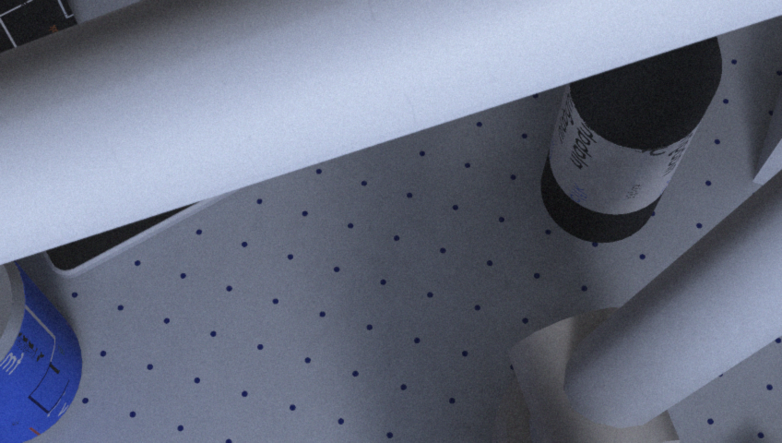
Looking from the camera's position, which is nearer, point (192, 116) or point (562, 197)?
point (192, 116)

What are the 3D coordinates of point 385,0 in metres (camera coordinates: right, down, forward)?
(-0.001, -0.038, 0.215)

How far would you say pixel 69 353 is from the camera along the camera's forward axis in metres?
0.586

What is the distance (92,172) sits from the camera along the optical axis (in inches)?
9.23

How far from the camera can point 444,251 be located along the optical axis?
63.5cm

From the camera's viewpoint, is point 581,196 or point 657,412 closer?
point 657,412

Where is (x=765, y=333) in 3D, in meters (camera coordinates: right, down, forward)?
(0.118, 0.035, 0.394)

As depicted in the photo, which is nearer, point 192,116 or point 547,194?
point 192,116

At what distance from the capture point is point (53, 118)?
0.763 ft

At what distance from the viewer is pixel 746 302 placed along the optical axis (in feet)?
1.258

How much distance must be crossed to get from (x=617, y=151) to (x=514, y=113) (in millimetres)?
134

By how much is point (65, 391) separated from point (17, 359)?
7.2 centimetres

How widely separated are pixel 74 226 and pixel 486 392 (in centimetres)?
38.8

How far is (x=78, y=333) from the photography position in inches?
24.42

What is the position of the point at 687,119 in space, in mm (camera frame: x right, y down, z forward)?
(120, -41, 510)

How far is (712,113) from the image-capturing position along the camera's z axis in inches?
26.07

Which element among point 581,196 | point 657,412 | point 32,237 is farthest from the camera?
point 581,196

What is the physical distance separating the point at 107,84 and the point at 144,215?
0.031 meters

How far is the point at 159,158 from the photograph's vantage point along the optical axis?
0.232 meters

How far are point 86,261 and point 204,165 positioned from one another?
0.410 m

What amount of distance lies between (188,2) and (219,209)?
418 millimetres

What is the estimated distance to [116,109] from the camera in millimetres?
229

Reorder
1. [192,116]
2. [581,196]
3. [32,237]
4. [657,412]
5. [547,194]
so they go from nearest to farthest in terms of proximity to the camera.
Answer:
1. [192,116]
2. [32,237]
3. [657,412]
4. [581,196]
5. [547,194]
